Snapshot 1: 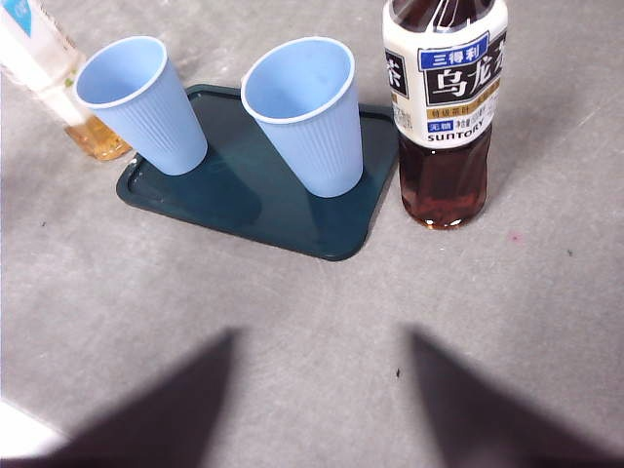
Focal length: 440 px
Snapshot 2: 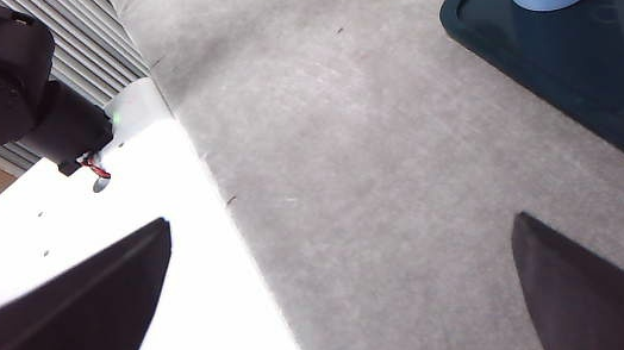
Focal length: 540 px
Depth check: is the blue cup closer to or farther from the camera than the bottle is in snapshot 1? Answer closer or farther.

farther

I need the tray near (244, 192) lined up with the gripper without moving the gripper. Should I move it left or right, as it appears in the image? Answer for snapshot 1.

right

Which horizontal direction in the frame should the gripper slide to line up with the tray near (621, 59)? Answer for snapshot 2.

right

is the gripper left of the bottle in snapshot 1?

Yes

